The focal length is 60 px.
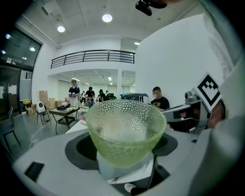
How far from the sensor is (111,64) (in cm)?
278.3

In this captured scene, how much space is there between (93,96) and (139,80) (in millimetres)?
2640

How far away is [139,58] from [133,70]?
686 mm

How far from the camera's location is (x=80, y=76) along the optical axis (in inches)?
162.47

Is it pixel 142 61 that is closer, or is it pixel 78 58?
pixel 142 61

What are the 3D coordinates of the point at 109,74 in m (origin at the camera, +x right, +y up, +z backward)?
(-0.981, 1.785, -4.047)

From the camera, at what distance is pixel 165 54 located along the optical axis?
0.978 meters

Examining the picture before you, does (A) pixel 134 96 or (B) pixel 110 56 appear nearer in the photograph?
(A) pixel 134 96

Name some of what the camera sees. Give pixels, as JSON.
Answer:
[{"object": "pale green pebbled glass cup", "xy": [122, 126]}]

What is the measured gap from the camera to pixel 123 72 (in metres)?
3.452

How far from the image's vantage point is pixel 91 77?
14.848 ft

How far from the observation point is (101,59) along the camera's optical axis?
282.4 cm

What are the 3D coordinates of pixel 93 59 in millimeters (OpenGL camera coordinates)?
(-1676, 2287, -2774)

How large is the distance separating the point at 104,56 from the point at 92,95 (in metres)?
2.414

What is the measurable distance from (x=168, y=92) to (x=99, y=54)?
3857mm

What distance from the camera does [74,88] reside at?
182.9 cm

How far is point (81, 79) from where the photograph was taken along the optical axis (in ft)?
15.790

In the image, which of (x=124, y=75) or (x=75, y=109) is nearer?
(x=75, y=109)
